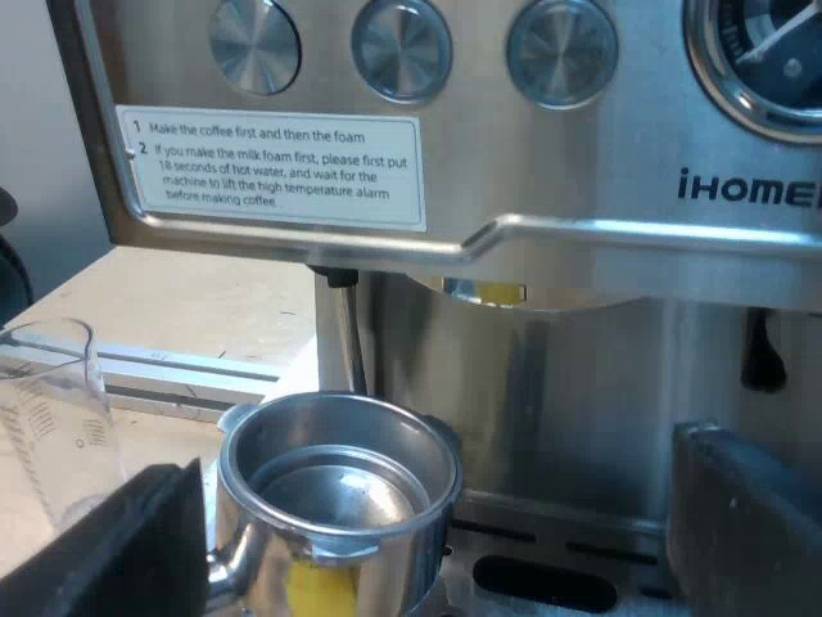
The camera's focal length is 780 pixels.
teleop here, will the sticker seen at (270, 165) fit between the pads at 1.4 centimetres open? No.
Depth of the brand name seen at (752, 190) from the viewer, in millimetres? ~146 millimetres.
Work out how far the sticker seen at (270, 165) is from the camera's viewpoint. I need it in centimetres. ~17.1 centimetres.
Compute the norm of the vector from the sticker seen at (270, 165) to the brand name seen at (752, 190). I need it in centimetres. ~9.8 centimetres.
